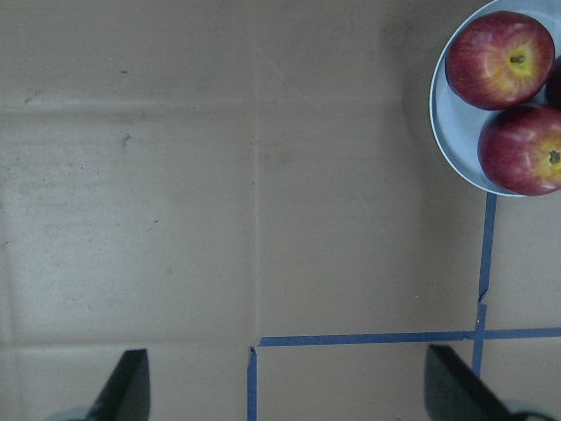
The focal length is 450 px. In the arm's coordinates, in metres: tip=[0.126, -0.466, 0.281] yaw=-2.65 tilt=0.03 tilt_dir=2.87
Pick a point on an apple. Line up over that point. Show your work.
Apple: pixel (500, 57)
Where the gripper would land: (257, 220)
Gap right in the image ≈ 0.190 m
Gap up in the image ≈ 0.140 m
Image right, in the arm's axes = (cos(yaw), sin(yaw)) = (cos(-2.65), sin(-2.65)) = (-0.882, -0.472)
Image up, in the arm's axes = (-sin(yaw), cos(yaw)) = (0.472, -0.882)
Move = gap right * image right + gap up * image up = 0.190 * (-0.882, -0.472) + 0.140 * (0.472, -0.882) = (-0.102, -0.213) m
Target = tip + move = (0.126, -0.466) + (-0.102, -0.213) = (0.024, -0.679) m
Length of the move = sqrt((-0.102)^2 + (-0.213)^2) = 0.236 m
Already lined up (within 0.02 m)? 0.236 >= 0.02, so no
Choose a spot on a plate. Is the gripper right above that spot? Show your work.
Plate: pixel (458, 123)
Where the gripper would land: (257, 220)
Gap right in the image ≈ 0.190 m
Gap up in the image ≈ 0.091 m
Image right, in the arm's axes = (cos(yaw), sin(yaw)) = (cos(-2.65), sin(-2.65)) = (-0.882, -0.472)
Image up, in the arm's axes = (-sin(yaw), cos(yaw)) = (0.472, -0.882)
Move = gap right * image right + gap up * image up = 0.190 * (-0.882, -0.472) + 0.091 * (0.472, -0.882) = (-0.125, -0.170) m
Target = tip + move = (0.126, -0.466) + (-0.125, -0.170) = (0.001, -0.636) m
Length of the move = sqrt((-0.125)^2 + (-0.170)^2) = 0.211 m
Lined up (within 0.02 m)? 0.211 >= 0.02, so no
